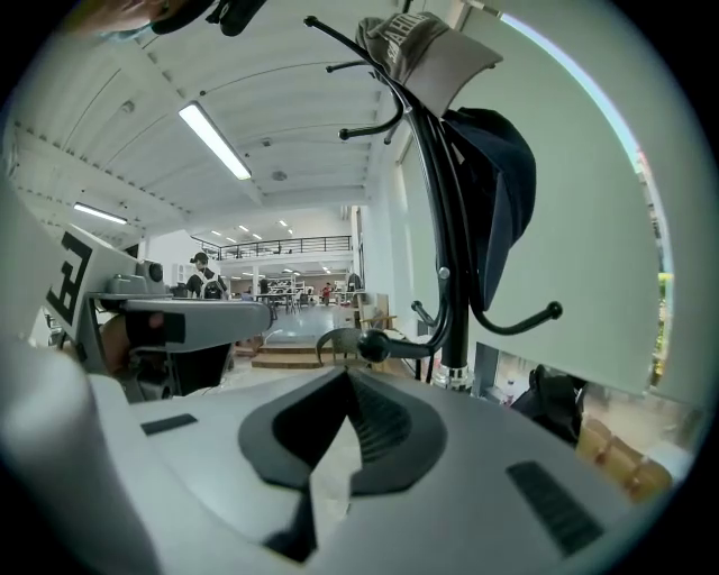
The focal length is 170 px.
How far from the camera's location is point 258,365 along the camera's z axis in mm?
2189

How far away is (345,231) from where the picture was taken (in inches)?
145.81

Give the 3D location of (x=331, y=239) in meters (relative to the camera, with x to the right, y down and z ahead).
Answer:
(-0.473, -1.045, 3.682)

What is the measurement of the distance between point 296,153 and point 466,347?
2587mm

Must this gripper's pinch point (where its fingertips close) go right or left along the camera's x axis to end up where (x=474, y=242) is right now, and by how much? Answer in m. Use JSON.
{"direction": "right", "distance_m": 0.148}

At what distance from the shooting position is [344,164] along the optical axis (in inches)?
85.06

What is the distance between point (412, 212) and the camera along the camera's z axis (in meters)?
1.609

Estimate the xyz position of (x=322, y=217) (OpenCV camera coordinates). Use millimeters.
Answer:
(-677, -1557, 3615)

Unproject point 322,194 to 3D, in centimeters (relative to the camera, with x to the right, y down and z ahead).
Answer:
(-52.9, -161.2, 273.9)

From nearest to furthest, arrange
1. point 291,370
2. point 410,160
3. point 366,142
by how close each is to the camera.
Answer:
1. point 410,160
2. point 366,142
3. point 291,370

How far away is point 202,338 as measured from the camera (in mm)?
88

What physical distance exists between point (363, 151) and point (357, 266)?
2136 millimetres

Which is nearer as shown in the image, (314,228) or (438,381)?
(438,381)

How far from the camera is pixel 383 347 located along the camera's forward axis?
99mm

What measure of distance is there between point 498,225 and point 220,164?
2.934 meters

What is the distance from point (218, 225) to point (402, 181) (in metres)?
3.482

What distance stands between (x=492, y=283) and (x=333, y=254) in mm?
3638

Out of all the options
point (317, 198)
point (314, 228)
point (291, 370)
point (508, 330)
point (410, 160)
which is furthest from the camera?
point (314, 228)

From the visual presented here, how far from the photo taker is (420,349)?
0.437 ft

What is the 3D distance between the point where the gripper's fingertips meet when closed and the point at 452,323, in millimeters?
136

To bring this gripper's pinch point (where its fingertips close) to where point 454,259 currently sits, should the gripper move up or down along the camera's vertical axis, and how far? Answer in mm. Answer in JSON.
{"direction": "up", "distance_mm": 82}

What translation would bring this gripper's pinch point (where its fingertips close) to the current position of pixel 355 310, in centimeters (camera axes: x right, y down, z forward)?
(5.2, 40.6, 310.2)

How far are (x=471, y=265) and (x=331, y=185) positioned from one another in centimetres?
308.0

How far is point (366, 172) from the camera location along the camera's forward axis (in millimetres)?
2357

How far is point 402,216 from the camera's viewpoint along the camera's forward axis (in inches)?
69.16

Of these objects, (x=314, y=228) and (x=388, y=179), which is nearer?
(x=388, y=179)

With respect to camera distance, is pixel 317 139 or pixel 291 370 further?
pixel 291 370
